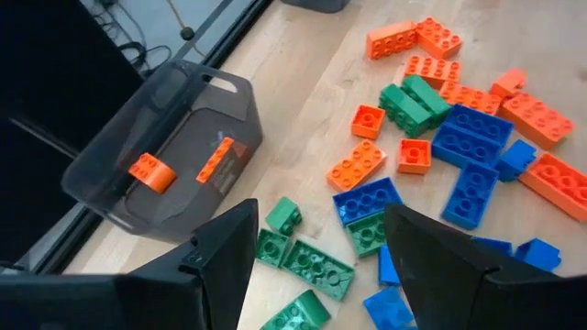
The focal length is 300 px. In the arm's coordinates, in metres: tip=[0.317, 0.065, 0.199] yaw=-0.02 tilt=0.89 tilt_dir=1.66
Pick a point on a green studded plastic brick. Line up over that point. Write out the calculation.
Green studded plastic brick: pixel (325, 273)
Spot straight below the gripper: (337, 295)
Gap right in the image ≈ -0.010 m
Gap up in the image ≈ 0.020 m
Image right, in the arm's axes = (cos(yaw), sin(yaw)) = (cos(-0.02), sin(-0.02)) = (1.000, -0.020)
Image up, in the arm's axes = (-sin(yaw), cos(yaw)) = (0.020, 1.000)
Move = gap right × image right + gap up × image up = -0.010 × (1.000, -0.020) + 0.020 × (0.020, 1.000) = (-0.010, 0.020) m
Goal = tip + move = (0.317, 0.065) + (-0.010, 0.020) = (0.307, 0.085) m
Distance to move = √((-0.010)² + 0.020²) = 0.022 m
Lined up already (within 0.02 m)? 0.022 ≥ 0.02, so no
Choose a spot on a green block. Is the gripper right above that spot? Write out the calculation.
Green block: pixel (284, 218)
Spot straight below the gripper: (337, 295)
Gap right in the image ≈ -0.048 m
Gap up in the image ≈ 0.071 m
Image right, in the arm's axes = (cos(yaw), sin(yaw)) = (cos(-0.02), sin(-0.02)) = (1.000, -0.020)
Image up, in the arm's axes = (-sin(yaw), cos(yaw)) = (0.020, 1.000)
Move = gap right × image right + gap up × image up = -0.048 × (1.000, -0.020) + 0.071 × (0.020, 1.000) = (-0.047, 0.072) m
Goal = tip + move = (0.317, 0.065) + (-0.047, 0.072) = (0.270, 0.137) m
Distance to move = √((-0.047)² + 0.072²) = 0.086 m
Lined up (within 0.02 m)? 0.086 ≥ 0.02, so no
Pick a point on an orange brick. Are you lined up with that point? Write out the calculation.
Orange brick: pixel (355, 169)
Spot straight below the gripper: (337, 295)
Gap right in the image ≈ 0.028 m
Gap up in the image ≈ 0.127 m
Image right, in the arm's axes = (cos(yaw), sin(yaw)) = (cos(-0.02), sin(-0.02)) = (1.000, -0.020)
Image up, in the arm's axes = (-sin(yaw), cos(yaw)) = (0.020, 1.000)
Move = gap right × image right + gap up × image up = 0.028 × (1.000, -0.020) + 0.127 × (0.020, 1.000) = (0.031, 0.126) m
Goal = tip + move = (0.317, 0.065) + (0.031, 0.126) = (0.348, 0.191) m
Distance to move = √(0.031² + 0.126²) = 0.130 m
Lined up (within 0.02 m)? 0.130 ≥ 0.02, so no
